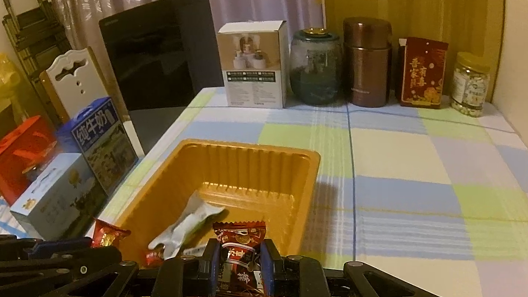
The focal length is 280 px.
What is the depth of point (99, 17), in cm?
150.0
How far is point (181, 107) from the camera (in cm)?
91.8
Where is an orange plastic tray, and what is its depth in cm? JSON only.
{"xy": [259, 182], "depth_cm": 40.9}
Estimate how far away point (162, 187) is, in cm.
37.2
